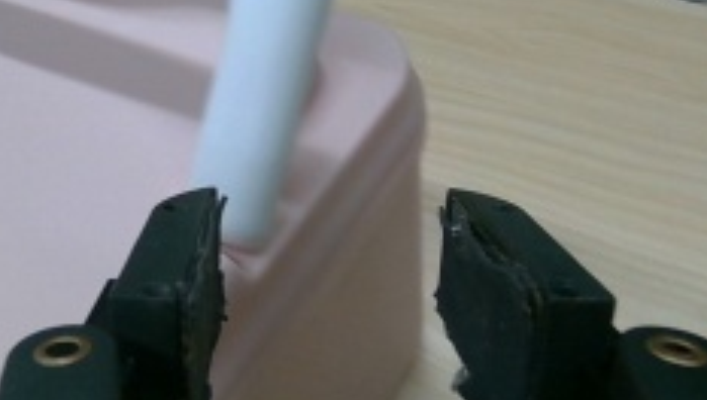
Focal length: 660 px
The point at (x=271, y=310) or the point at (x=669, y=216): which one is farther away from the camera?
point at (x=669, y=216)
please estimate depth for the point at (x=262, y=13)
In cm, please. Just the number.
12.3
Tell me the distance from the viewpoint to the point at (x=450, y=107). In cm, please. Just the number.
36.4
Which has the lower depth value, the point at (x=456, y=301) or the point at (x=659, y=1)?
point at (x=456, y=301)
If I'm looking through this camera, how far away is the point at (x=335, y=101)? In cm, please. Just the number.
16.3
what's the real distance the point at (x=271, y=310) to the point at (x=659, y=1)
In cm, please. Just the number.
35.2
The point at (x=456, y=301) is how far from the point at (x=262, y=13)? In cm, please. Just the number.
6.5
